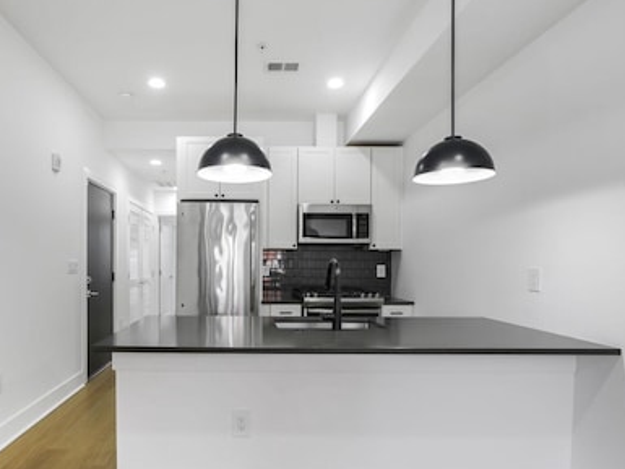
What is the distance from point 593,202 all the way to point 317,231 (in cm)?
229

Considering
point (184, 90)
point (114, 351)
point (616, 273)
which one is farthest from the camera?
point (184, 90)

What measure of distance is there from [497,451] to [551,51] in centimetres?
202

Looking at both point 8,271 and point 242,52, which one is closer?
point 8,271

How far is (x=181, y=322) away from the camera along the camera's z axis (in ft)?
7.20

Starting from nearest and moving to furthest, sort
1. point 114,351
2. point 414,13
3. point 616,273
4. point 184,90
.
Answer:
point 114,351
point 616,273
point 414,13
point 184,90

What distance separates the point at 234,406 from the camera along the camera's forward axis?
188 cm

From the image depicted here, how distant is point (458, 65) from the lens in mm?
2775

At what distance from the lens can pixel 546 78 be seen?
2454 millimetres

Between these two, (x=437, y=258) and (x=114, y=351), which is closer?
(x=114, y=351)

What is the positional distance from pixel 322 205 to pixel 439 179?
1.93 metres

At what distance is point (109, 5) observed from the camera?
7.60 ft

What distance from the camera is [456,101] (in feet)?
11.0

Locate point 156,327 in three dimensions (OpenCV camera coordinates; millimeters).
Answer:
(-819, 485, 1988)

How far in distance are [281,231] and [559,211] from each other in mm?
2282

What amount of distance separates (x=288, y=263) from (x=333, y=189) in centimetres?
88

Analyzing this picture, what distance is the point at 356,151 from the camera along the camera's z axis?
424 centimetres

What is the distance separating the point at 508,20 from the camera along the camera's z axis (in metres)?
2.32

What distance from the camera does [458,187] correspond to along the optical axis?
3329 mm

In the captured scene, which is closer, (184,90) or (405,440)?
(405,440)

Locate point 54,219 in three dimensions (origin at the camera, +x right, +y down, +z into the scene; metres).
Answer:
(-2.07, -0.12, 2.94)

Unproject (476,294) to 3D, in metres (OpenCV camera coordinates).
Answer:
(1.07, 0.43, 3.04)

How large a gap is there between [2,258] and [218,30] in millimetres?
2004
